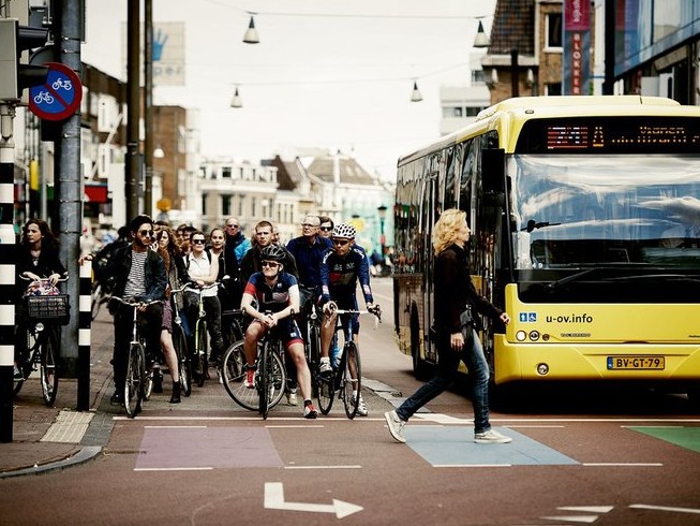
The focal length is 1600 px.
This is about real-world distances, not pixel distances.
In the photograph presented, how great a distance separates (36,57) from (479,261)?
5375 mm

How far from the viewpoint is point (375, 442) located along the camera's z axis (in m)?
12.7

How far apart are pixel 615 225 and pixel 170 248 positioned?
5.52 meters

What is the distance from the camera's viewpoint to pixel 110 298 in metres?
15.5

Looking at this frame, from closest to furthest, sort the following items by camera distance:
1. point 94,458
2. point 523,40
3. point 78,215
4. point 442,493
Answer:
point 442,493 → point 94,458 → point 78,215 → point 523,40

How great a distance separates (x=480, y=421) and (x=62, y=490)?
3.89m

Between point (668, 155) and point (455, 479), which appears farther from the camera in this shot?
point (668, 155)

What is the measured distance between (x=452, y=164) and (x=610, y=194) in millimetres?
3127

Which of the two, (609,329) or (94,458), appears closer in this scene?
(94,458)

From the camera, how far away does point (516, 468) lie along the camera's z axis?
35.6 ft

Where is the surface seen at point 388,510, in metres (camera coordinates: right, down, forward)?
(0.22, 1.38, 8.92)

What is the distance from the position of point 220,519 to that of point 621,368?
277 inches

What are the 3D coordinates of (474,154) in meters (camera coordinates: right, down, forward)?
(1.28, -1.12, 16.51)

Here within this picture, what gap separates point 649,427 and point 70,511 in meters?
6.36

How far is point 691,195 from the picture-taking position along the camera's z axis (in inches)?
593

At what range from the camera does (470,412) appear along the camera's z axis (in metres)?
15.8

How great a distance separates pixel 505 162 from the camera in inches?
595

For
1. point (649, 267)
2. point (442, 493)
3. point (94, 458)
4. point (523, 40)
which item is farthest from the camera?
point (523, 40)

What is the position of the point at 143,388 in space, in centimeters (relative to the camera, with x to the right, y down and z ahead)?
(-194, 117, 1500)

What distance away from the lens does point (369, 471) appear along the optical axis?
422 inches

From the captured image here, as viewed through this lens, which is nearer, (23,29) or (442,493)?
(442,493)

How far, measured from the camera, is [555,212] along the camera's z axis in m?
14.9

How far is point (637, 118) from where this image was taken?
50.3ft
